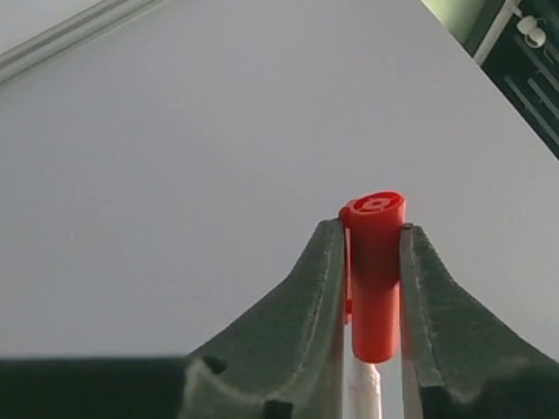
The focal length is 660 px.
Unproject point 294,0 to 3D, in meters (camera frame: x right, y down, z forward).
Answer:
(0.024, -0.320, 0.998)

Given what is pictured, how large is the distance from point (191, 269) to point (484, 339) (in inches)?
33.15

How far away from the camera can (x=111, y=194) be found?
0.936 meters

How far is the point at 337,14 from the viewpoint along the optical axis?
39.03 inches

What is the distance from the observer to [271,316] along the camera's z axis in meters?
0.094

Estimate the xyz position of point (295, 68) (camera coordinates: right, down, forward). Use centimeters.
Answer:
(2.6, -20.9, 97.2)

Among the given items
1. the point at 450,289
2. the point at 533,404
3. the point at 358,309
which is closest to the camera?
the point at 533,404

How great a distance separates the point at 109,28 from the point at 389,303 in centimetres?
92.7

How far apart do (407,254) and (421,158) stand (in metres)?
0.840

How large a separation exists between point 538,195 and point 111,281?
59.7 centimetres

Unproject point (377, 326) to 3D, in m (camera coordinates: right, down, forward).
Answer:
(0.023, 0.027, 0.153)

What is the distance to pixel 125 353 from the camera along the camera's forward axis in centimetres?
88.7

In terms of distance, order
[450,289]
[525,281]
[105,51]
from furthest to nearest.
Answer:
1. [105,51]
2. [525,281]
3. [450,289]

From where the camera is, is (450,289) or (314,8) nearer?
(450,289)

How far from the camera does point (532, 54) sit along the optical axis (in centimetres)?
277.8

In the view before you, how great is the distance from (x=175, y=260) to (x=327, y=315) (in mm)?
833

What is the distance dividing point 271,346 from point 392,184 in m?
0.863

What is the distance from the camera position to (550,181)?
921 millimetres

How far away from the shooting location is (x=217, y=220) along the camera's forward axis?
92.4 cm

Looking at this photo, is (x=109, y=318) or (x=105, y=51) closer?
(x=109, y=318)

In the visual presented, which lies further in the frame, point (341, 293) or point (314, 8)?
point (314, 8)

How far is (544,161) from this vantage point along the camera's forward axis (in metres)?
0.928

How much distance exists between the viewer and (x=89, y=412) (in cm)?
3.5
